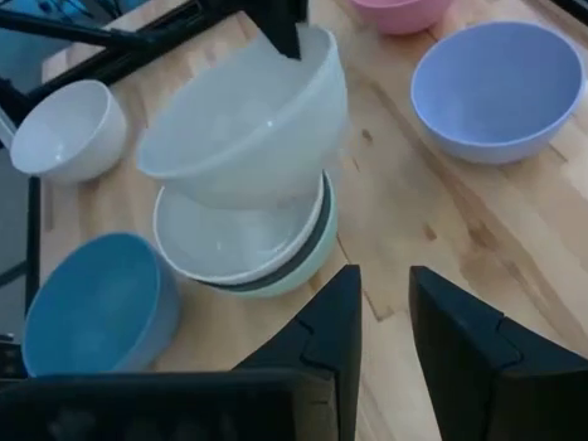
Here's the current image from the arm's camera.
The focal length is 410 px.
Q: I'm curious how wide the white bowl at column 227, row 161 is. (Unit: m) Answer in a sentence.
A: The white bowl at column 227, row 161 measures 0.125 m across.
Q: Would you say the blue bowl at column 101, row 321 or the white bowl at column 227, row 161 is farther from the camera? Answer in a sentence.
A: Comparing the white bowl at column 227, row 161 and the blue bowl at column 101, row 321, the more distant object is the blue bowl.
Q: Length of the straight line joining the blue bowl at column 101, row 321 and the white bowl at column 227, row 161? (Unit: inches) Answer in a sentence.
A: A string stretched from the blue bowl at column 101, row 321 to the white bowl at column 227, row 161 would measure 12.7 in.
